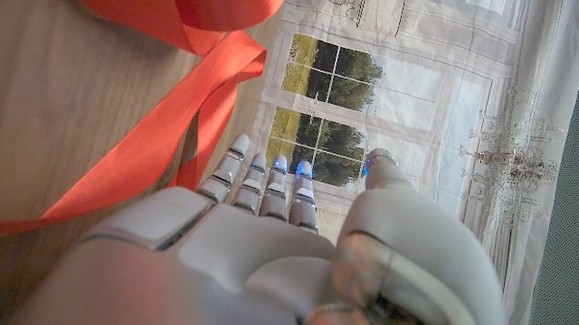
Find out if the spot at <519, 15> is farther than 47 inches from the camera no
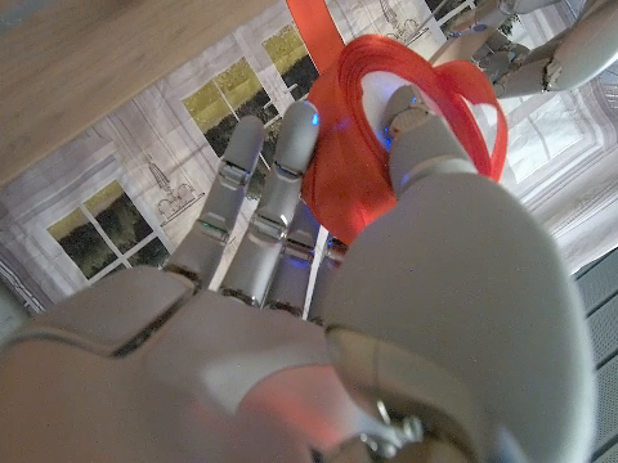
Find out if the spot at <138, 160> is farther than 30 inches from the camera no
